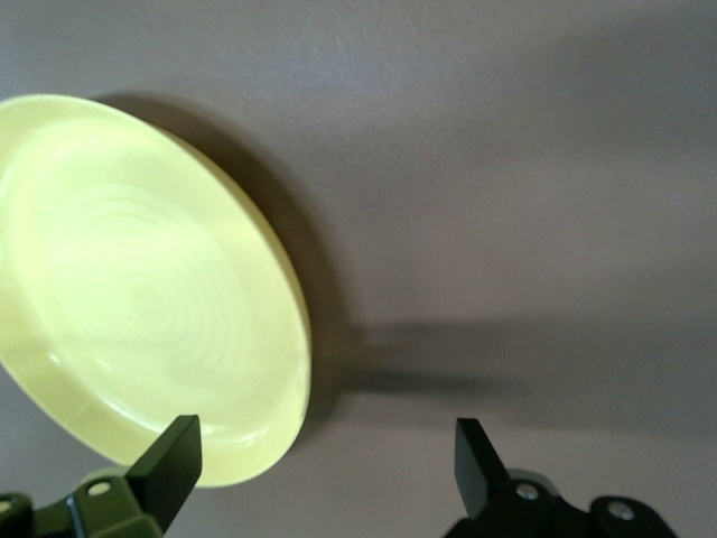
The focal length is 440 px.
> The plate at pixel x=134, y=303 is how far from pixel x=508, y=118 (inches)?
6.7 in
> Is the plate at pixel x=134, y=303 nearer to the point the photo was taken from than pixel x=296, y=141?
no
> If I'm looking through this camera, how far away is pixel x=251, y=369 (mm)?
189 mm
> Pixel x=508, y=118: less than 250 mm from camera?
yes
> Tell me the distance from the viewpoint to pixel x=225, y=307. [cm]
17.9 cm
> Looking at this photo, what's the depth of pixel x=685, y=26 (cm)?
10.6 cm
